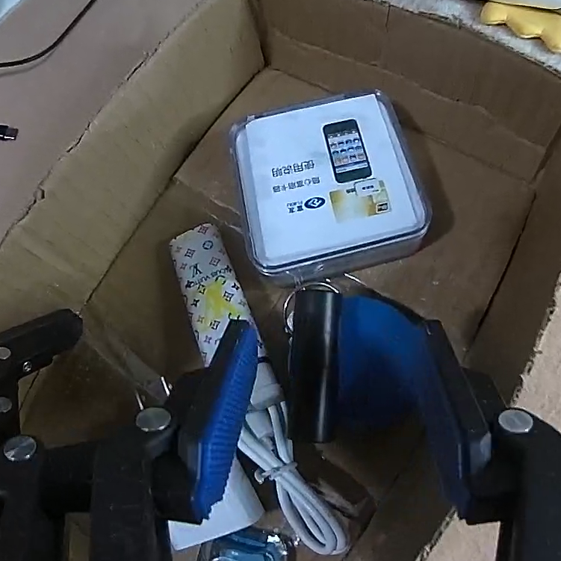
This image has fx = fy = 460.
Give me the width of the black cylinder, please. 1.6cm
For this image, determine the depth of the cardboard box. 19.3cm
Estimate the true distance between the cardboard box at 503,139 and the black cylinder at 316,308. 11.1cm
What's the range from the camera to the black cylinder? 15.5cm
